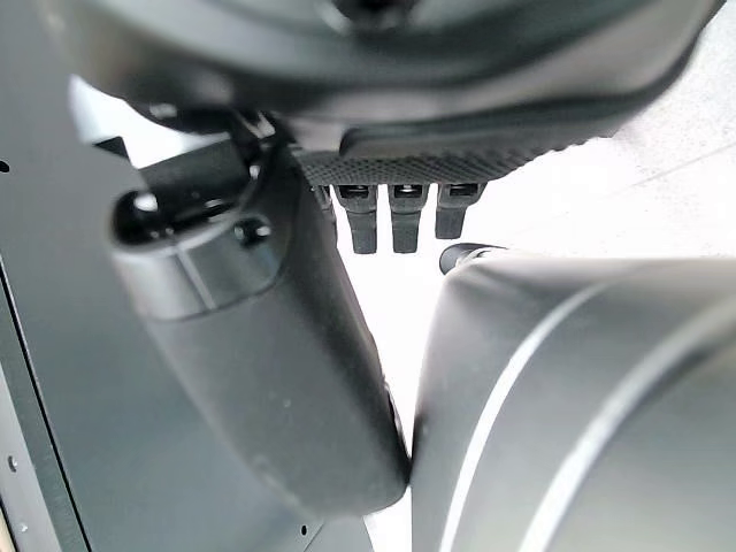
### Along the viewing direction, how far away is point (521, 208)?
56.0 cm

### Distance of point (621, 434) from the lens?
4.8 cm

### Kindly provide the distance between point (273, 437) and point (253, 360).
2.0 cm

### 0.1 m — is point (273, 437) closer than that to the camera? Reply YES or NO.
YES

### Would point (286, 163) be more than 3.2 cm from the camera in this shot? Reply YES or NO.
YES

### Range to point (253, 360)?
6.5 cm

